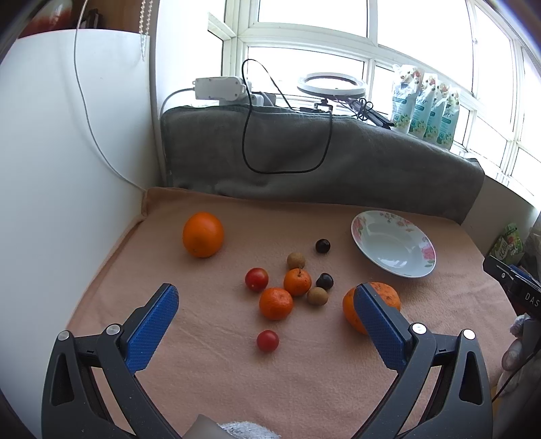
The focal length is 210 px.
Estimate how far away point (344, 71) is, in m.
0.827
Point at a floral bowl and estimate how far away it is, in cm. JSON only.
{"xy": [419, 267], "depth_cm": 28.2}
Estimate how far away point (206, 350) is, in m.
0.194
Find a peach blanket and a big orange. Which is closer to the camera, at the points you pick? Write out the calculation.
Peach blanket: at (271, 378), depth ≈ 17.3 cm
Big orange: at (203, 234), depth ≈ 29.0 cm
Depths: 17.3 < 29.0
Closer to the camera: peach blanket
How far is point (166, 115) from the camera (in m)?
0.348
